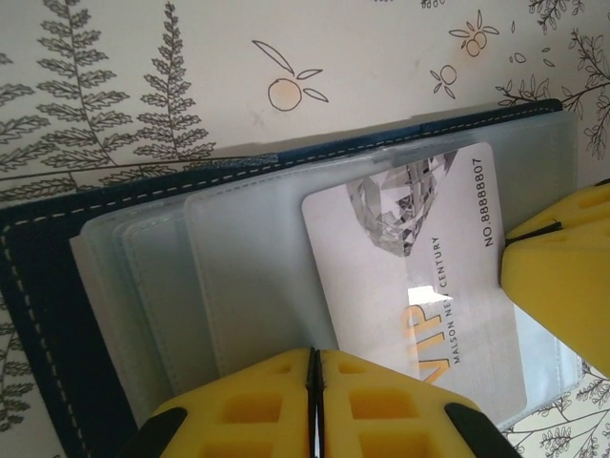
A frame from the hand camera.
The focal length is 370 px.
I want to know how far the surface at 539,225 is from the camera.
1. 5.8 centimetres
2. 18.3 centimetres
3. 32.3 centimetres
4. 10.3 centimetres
4.
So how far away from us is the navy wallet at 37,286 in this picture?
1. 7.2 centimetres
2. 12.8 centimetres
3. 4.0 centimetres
1.
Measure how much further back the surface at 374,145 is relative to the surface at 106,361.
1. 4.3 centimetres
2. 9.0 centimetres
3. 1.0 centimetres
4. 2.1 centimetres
4.
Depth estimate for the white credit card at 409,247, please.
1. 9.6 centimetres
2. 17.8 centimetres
1.
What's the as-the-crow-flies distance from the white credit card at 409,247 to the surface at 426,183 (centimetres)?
1.7 centimetres.
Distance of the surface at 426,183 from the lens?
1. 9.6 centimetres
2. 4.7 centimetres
1.
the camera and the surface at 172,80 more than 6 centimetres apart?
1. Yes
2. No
1.
